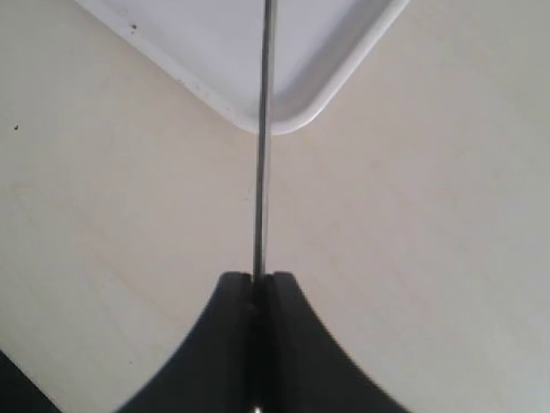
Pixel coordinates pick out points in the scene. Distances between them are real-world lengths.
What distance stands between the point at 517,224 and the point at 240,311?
0.708 feet

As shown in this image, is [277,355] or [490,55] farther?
[490,55]

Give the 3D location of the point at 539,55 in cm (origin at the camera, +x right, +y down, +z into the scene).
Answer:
(12.5, -7.1, 26.4)

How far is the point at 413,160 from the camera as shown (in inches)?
10.71

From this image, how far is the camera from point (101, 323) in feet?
0.94

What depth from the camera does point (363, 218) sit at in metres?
0.28

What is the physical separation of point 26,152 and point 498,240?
237mm

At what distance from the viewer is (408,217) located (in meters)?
0.28

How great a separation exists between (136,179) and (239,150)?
54 mm

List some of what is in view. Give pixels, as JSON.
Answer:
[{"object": "metal skewer", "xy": [261, 137]}]

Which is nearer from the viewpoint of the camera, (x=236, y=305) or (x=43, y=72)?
(x=236, y=305)

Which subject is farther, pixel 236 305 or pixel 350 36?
pixel 350 36

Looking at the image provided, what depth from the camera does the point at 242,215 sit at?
0.911 feet

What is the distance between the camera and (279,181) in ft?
0.90

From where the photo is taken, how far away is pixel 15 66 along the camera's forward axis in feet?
0.88

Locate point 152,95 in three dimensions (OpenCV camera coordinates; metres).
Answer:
(-0.061, -0.055, 0.270)

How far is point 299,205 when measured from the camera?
0.28 metres

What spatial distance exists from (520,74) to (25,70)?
0.790 ft
